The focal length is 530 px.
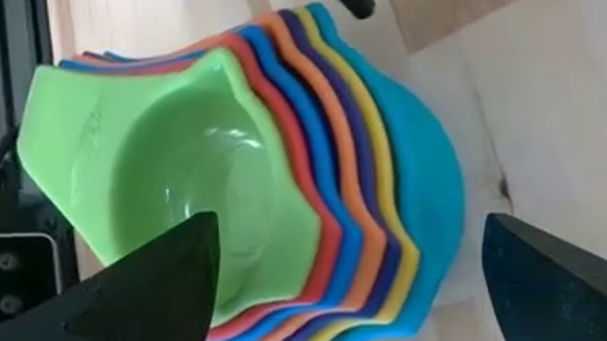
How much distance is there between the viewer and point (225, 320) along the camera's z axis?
10.7 centimetres

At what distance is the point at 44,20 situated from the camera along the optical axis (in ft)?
0.95

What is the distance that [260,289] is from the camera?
0.334 feet

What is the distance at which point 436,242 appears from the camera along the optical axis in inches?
4.68

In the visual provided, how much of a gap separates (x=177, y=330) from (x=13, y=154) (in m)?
0.23

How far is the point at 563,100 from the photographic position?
0.14 meters

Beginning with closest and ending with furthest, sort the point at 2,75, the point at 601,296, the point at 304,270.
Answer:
1. the point at 601,296
2. the point at 304,270
3. the point at 2,75

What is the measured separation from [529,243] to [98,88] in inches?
4.10

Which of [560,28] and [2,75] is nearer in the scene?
[560,28]

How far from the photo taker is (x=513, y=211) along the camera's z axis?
0.466ft

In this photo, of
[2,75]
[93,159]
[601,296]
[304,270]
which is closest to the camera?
[601,296]

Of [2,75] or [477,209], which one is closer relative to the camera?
[477,209]

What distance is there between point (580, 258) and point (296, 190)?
48 mm

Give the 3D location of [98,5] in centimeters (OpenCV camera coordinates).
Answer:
(-10.3, -8.3, 26.2)

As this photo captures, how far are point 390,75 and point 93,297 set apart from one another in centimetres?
12.1

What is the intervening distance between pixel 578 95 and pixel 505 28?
0.03 m

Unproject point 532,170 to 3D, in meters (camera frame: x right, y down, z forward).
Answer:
(0.061, 0.000, 0.140)

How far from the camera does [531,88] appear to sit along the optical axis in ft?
0.47

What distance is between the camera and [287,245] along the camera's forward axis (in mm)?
99

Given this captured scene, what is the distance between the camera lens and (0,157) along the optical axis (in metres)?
0.26

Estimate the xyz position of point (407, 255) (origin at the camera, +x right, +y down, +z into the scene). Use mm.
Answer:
(20, 16, 101)
